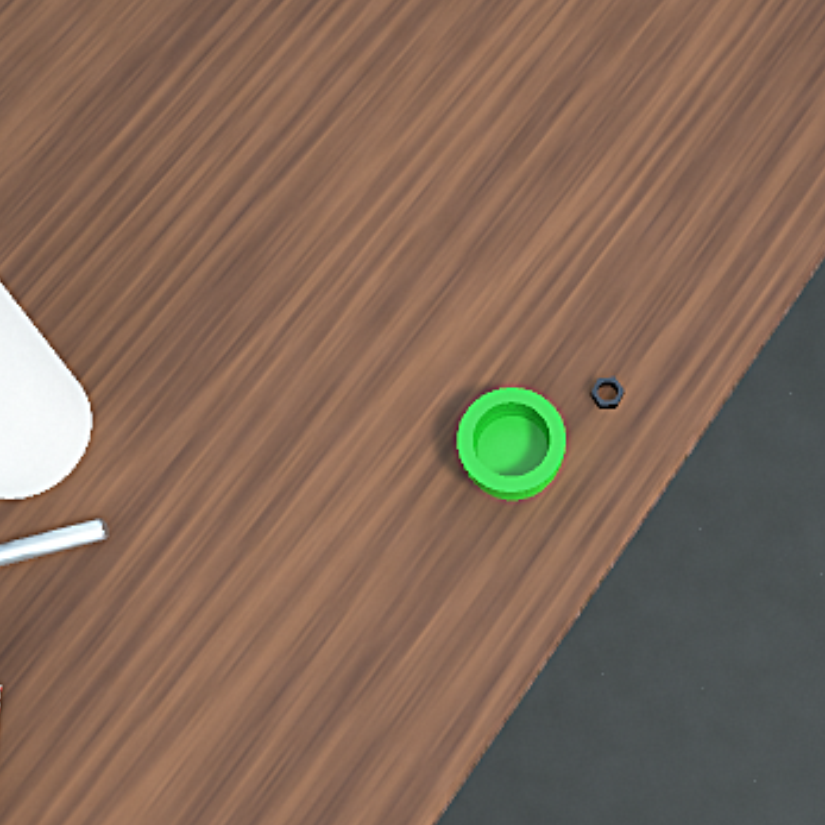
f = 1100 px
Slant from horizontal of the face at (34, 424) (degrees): 84
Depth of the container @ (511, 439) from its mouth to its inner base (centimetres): 1.3
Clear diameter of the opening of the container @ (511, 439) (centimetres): 2.5
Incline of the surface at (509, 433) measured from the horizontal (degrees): 0
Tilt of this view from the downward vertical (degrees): 19
